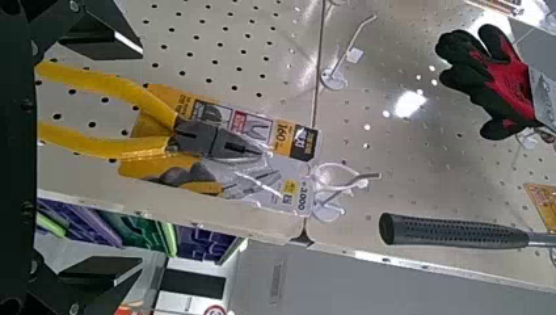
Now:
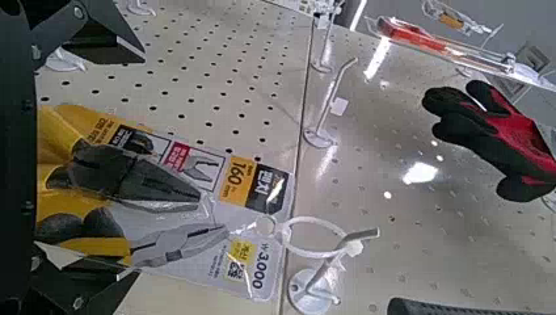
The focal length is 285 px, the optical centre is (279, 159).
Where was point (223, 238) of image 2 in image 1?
[278, 179]
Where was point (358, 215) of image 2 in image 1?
[362, 150]
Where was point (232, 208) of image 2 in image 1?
[281, 158]
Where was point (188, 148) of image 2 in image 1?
[245, 115]
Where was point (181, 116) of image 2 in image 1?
[214, 62]
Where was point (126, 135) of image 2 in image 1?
[201, 108]
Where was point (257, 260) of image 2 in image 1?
[300, 192]
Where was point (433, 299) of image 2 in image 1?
[411, 212]
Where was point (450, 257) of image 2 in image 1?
[429, 182]
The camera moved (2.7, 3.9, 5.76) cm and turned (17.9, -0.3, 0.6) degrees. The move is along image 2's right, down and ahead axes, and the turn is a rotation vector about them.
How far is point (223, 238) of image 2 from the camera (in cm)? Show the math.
Match in image 1: (278, 179)
Lens distortion: small
Corrected for the turn = (278, 179) rotated by (-17.9, 0.3, -0.6) degrees = (280, 274)
Disparity in x = 280 - 223 = 57 px
Pixels from centre = 280 - 279 = 1 px
Depth = (focal length * move right - pixels from centre * move ahead) / disparity = (285 * 2.7 - 1 * 5.76) / 57 = (769.5 - 5.76) / 57 = 763.74 / 57 = 13.4 cm
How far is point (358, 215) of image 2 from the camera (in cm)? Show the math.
Match in image 1: (362, 150)
Lens distortion: small
Corrected for the turn = (362, 150) rotated by (-17.9, 0.3, -0.6) degrees = (367, 240)
Disparity in y = 240 - 215 = 25 px
Pixels from centre = 240 - 159 = 81 px
Depth = (focal length * move down - pixels from centre * move ahead) / disparity = (285 * 3.9 - 81 * 5.76) / 25 = (1111.5 - 466.56) / 25 = 644.94 / 25 = 25.8 cm
